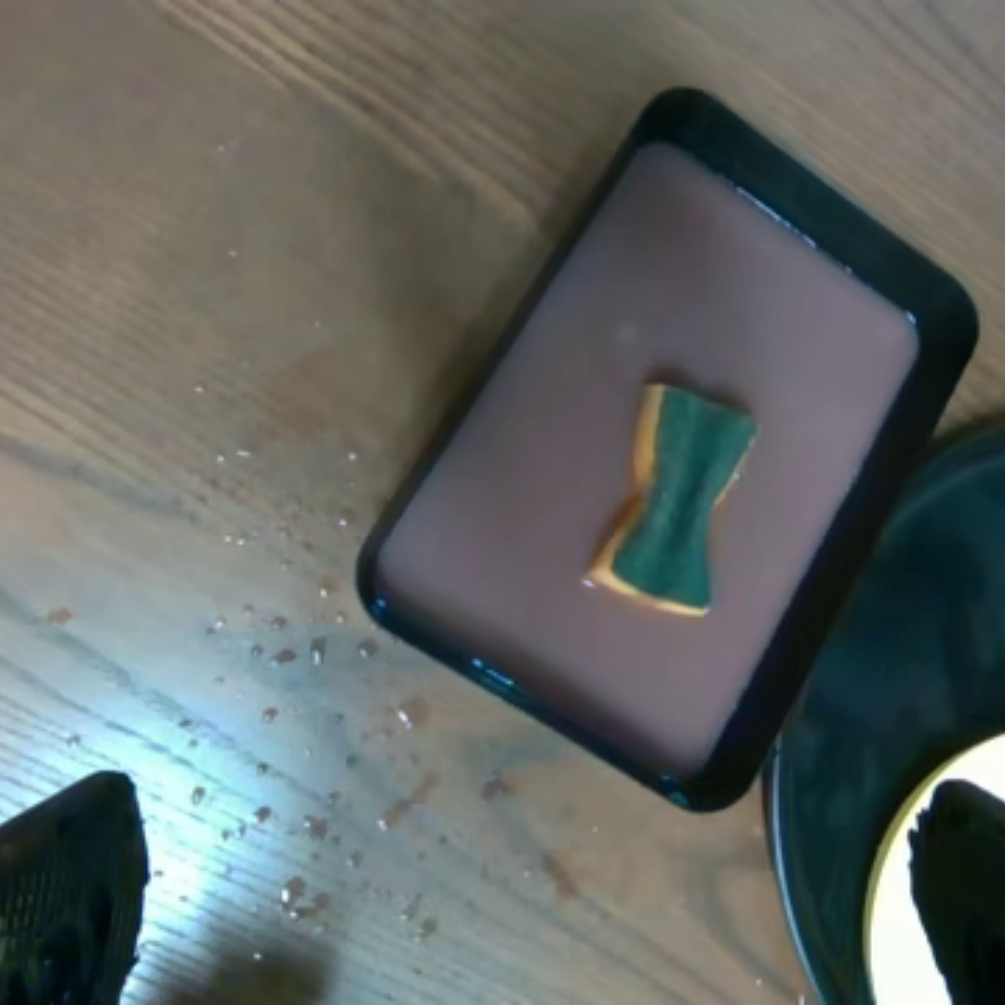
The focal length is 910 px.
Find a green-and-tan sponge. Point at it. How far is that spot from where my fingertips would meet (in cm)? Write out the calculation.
Where the fingertips would meet: at (521, 824), depth ~ 9.5 cm
Green-and-tan sponge: at (696, 434), depth ~ 39.8 cm
Ahead = object depth - fingertip depth = 39.8 - 9.5 = 30.3 cm
Right of the fingertips ~ 7.3 cm
Down from the fingertips ~ -6.4 cm
Total distance = sqrt(ahead**2 + right**2 + down**2) = sqrt(30.3**2 + 7.3**2 + (-6.4)**2) = 31.8 cm
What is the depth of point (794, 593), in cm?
42.4
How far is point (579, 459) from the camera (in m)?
0.407
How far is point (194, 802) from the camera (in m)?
0.361
